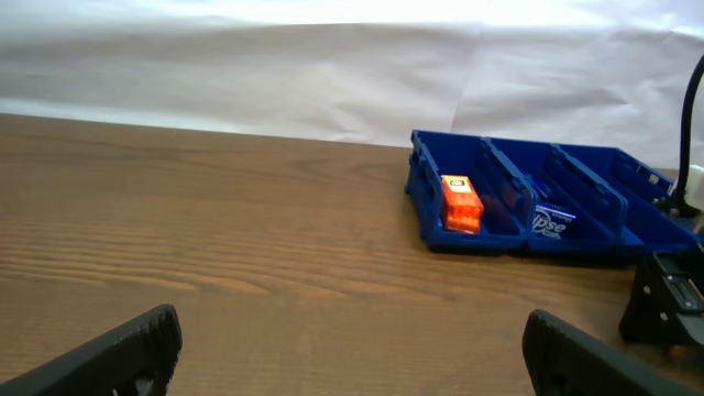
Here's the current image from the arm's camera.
Q: if the hand moves 50 cm straight ahead, does it still fall short of the orange candy at <463, 208>
A: No.
Q: How far is the orange candy at <463, 208> displaced sideways from the gripper fingers? I need it in cm. Just the number. Use signs: + is right.
A: 11.6
